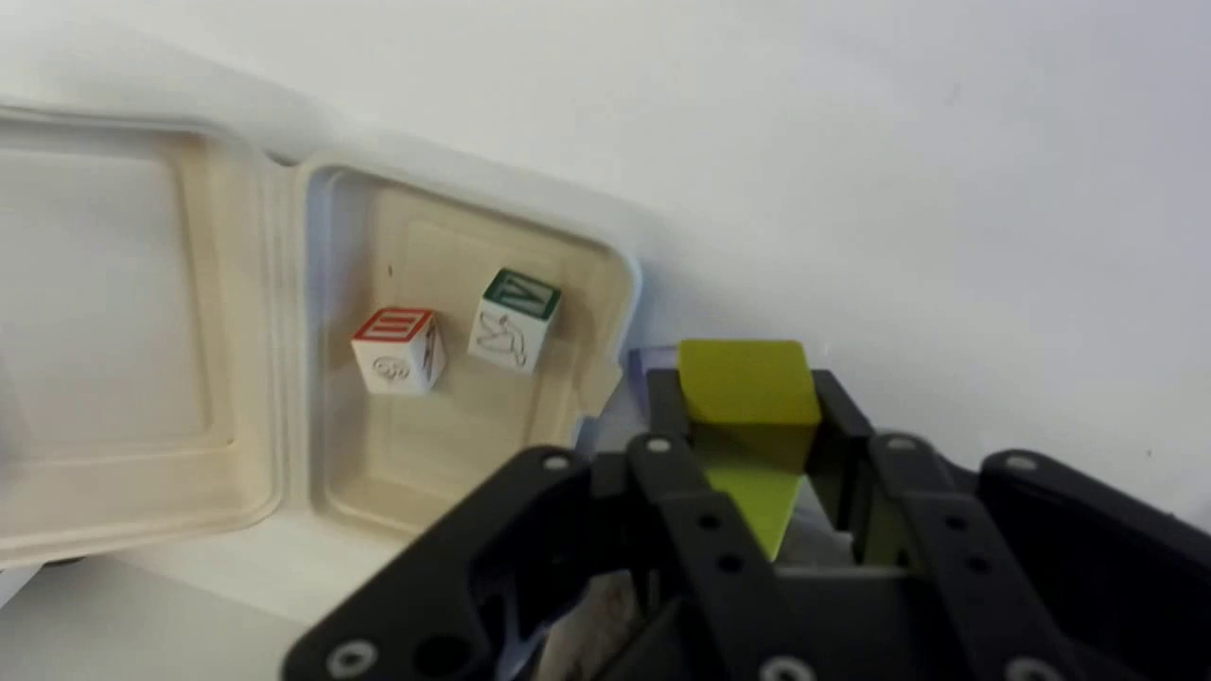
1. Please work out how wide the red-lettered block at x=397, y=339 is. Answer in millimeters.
about 41 millimeters
